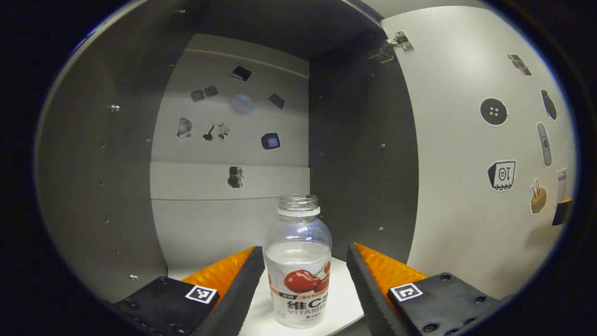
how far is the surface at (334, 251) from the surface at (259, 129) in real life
The direct distance between the surface at (259, 129) and the surface at (334, 251) works out to 32.7 centimeters.
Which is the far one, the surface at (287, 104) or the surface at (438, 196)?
Of the pair the surface at (287, 104) and the surface at (438, 196), the one farther out is the surface at (287, 104).
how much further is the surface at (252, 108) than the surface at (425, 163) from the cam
From the viewpoint, the surface at (252, 108) is farther than the surface at (425, 163) by approximately 14.6 centimeters.
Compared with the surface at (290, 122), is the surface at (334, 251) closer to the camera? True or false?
true
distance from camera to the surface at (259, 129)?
The estimated depth of the surface at (259, 129) from the camera is 35.6 centimeters.
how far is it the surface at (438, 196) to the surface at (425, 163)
Measured in 3D, the distance from the surface at (438, 196) to the surface at (425, 163) is 5.6 centimeters.
